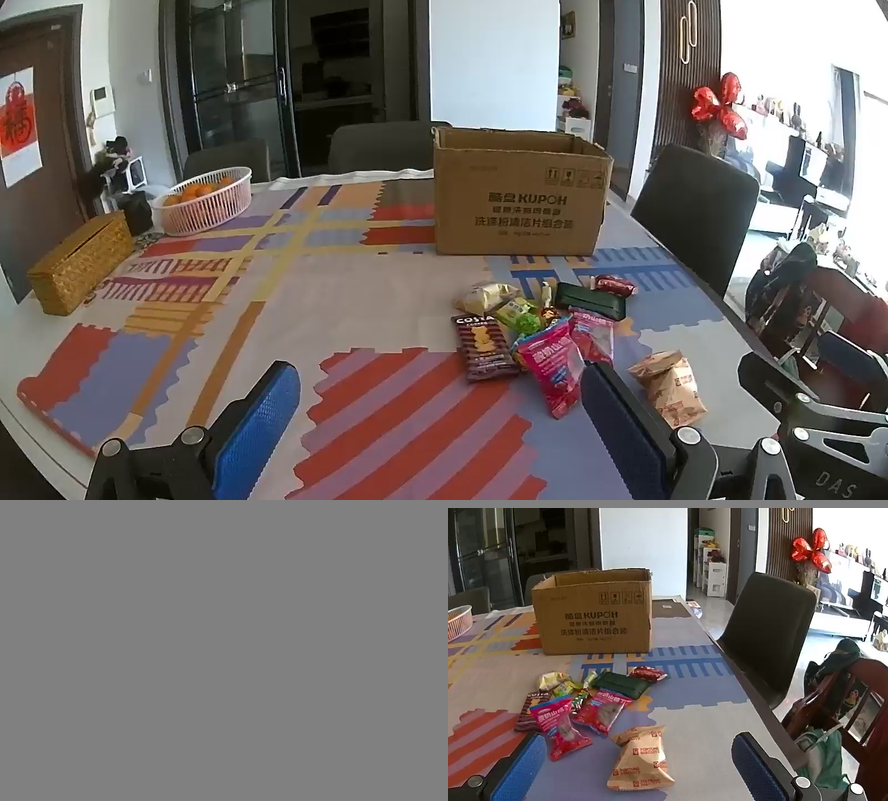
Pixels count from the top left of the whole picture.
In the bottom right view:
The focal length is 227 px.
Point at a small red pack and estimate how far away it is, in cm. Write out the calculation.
Position in the image: (648, 673)
Opposite edges: (632, 669), (664, 678)
Apparent size = √((664 - 632)² + (678 - 669)²) = 33 px
True size ≈ 5.5 cm
Distance = focal length × true size / apparent size = 227 × 5.5 / 33 = 37.8 cm
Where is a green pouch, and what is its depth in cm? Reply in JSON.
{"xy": [623, 685], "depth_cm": 35.7}
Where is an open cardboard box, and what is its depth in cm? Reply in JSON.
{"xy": [595, 619], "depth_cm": 41.8}
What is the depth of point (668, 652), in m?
0.465
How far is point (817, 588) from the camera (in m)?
2.054
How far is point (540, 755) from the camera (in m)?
0.096
